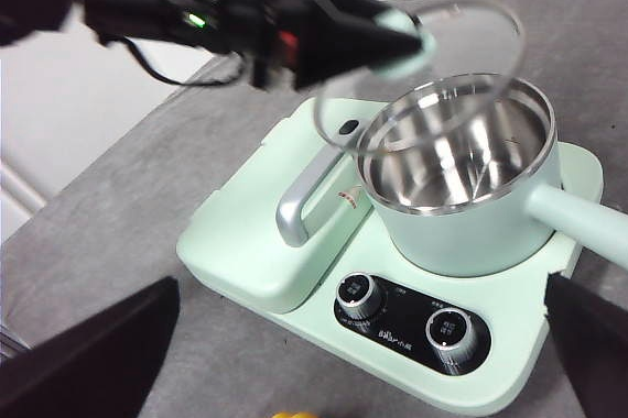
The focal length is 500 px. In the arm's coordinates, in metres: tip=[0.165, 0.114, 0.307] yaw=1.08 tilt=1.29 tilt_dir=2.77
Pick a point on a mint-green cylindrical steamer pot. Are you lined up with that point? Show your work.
Mint-green cylindrical steamer pot: pixel (468, 201)
Where the gripper would land if lowered straight down: below the picture
Offset right in the picture ≈ 0.020 m
Offset up in the picture ≈ 0.171 m
Picture right, in the arm's axes = (cos(yaw), sin(yaw)) = (cos(1.08), sin(1.08)) = (0.471, 0.882)
Picture up, in the arm's axes = (-sin(yaw), cos(yaw)) = (-0.882, 0.471)
Move = offset right × picture right + offset up × picture up = 0.020 × (0.471, 0.882) + 0.171 × (-0.882, 0.471) = (-0.141, 0.098) m
Goal = tip + move = (0.165, 0.114) + (-0.141, 0.098) = (0.024, 0.212) m
Length of the move = √((-0.141)² + 0.098²) = 0.172 m
Lined up (within 0.02 m)? 0.172 ≥ 0.02, so no
